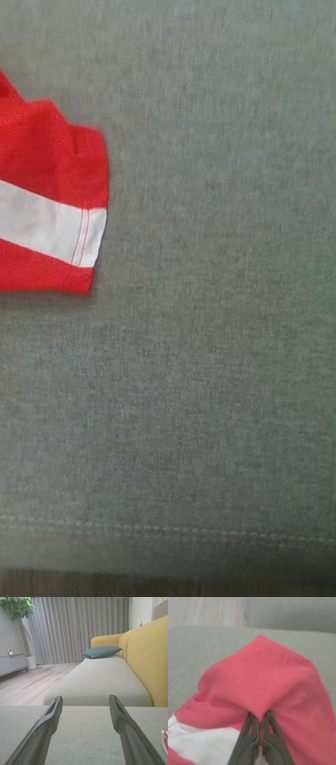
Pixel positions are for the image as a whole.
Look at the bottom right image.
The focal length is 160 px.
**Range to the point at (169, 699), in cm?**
20.0

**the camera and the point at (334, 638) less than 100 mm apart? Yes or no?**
no

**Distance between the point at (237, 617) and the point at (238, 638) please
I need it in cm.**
69.2

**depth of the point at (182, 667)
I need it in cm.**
23.2

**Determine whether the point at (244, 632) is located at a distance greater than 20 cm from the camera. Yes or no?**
yes

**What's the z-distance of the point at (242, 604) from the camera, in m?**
0.978

